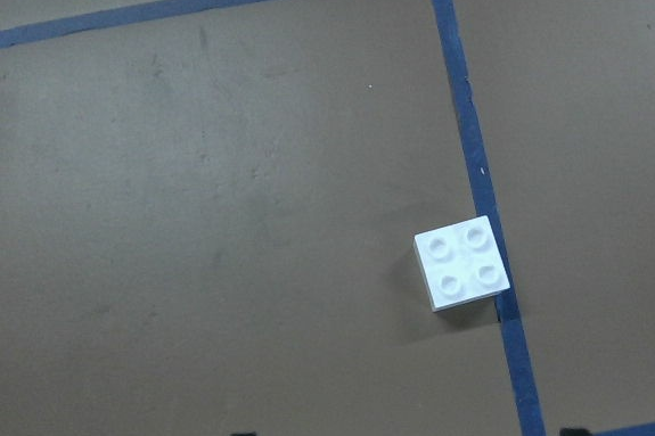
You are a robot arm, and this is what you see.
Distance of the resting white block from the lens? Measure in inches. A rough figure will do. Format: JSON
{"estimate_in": 9}
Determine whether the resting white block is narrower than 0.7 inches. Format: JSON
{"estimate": false}
